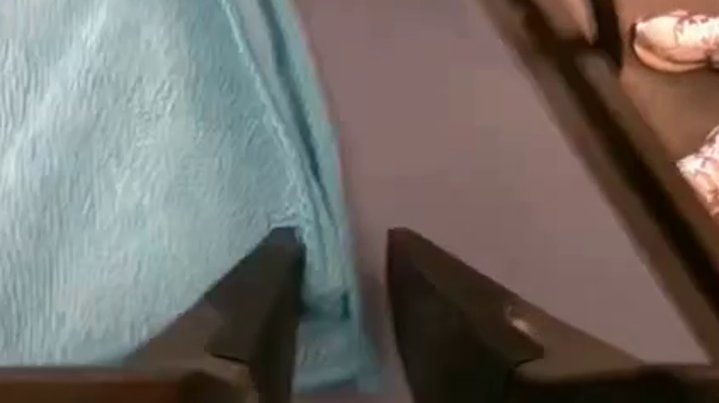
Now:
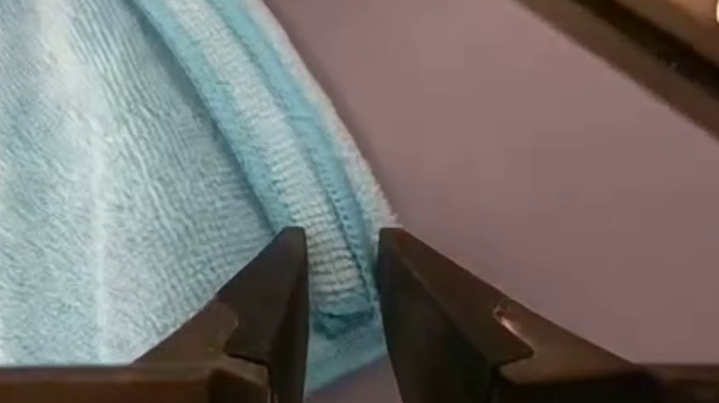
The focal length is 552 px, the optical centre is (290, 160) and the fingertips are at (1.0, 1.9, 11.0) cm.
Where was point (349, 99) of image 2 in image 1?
[349, 127]
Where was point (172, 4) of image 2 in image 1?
out of view
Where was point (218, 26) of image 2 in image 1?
[255, 2]
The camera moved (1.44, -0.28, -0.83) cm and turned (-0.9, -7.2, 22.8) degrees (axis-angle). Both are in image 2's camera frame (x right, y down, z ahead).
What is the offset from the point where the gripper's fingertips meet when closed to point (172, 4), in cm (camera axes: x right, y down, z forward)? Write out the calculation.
Same point in image 1: out of view, so can't triangulate
Depth by eye: about 15.5 cm
Right of the camera = (x - centre x) * depth / focal length = (172 - 290) * 15.5 / 552 = -3.3 cm
Down from the camera = (y - centre y) * depth / focal length = (4 - 160) * 15.5 / 552 = -4.4 cm
From the fingertips = (right, down, depth) - fingertips = (-3.3, -4.4, 15.5) - (1.0, 1.9, 11.0) = (-4.3, -6.3, 4.5) cm
Would the fingertips close on that exact spot? no
